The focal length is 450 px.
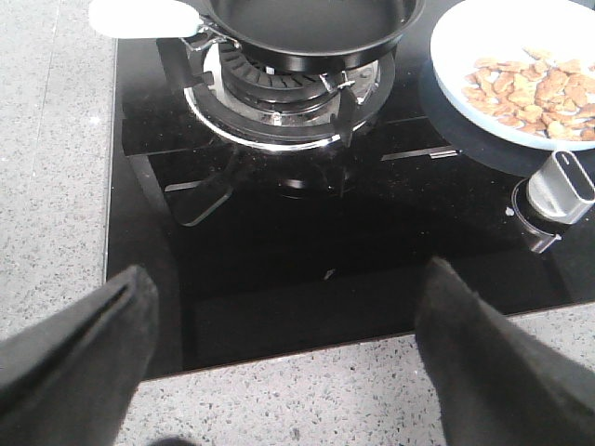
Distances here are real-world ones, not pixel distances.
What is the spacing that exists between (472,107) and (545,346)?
1.017 ft

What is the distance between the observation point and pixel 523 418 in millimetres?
72

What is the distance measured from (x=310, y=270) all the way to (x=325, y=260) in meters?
0.013

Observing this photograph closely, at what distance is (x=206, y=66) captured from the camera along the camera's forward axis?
376 millimetres

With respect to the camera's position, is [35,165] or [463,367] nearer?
[463,367]

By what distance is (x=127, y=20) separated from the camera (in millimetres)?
263

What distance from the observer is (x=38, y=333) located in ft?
0.243

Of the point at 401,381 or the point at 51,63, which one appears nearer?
the point at 401,381

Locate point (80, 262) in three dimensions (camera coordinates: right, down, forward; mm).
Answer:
(-148, 41, 311)

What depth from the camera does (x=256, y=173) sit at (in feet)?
1.144

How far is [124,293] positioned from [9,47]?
44.4cm

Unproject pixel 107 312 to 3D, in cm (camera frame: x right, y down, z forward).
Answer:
(-3.5, 2.0, 8.5)

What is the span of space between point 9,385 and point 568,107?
41.7cm

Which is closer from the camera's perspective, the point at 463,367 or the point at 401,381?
the point at 463,367

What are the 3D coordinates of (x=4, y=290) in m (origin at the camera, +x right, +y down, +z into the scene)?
(-0.192, 0.058, 0.301)

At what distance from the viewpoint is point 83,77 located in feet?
1.343

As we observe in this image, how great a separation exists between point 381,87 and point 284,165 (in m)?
0.113

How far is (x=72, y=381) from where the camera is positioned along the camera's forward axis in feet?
0.243

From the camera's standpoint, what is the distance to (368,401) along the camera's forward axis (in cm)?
26.5

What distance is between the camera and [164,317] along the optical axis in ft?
0.944

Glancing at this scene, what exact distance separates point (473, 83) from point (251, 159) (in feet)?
0.660

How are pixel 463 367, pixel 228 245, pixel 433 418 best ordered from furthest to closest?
pixel 228 245
pixel 433 418
pixel 463 367

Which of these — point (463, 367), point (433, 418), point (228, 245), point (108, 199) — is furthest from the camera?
point (108, 199)
